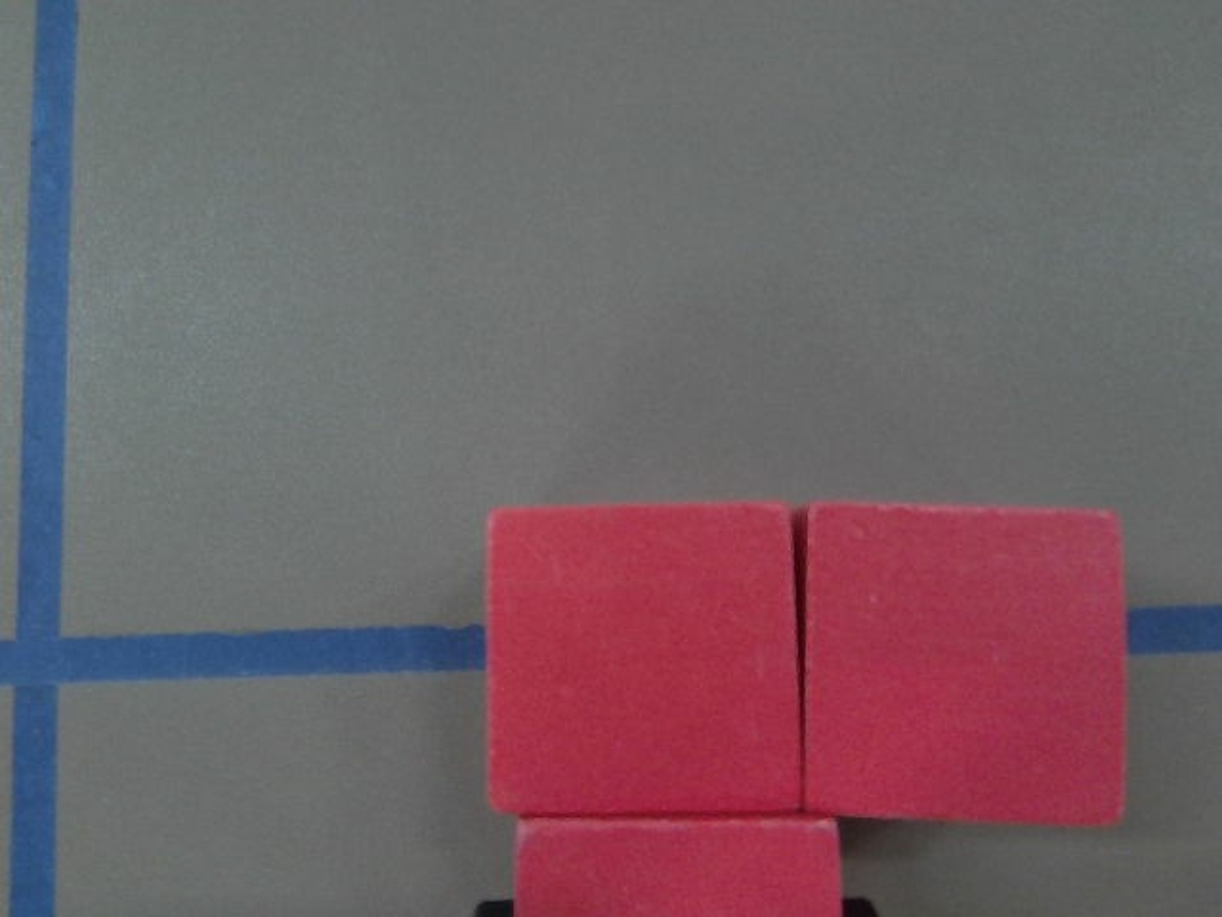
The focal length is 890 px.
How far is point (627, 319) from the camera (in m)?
0.200
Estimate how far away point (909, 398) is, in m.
0.196
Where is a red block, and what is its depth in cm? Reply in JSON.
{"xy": [965, 625], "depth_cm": 14.5}
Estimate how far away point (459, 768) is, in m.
0.190
